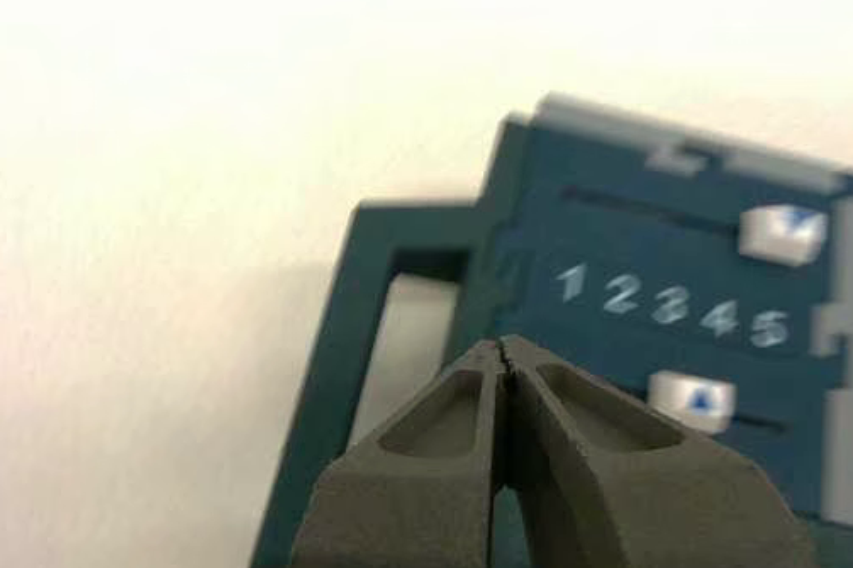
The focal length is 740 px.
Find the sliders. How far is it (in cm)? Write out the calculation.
Pixel: (780, 234)
Edges: (777, 263), (787, 205)
Apparent size = sqrt((787 - 777)^2 + (263 - 205)^2) = 59 px
Real size ≈ 1.8 cm
Distance = focal length * real size / apparent size = 740 * 1.8 / 59 = 22.6 cm
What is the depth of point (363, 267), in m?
0.211
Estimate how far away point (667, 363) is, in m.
0.209
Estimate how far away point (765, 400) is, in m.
0.208
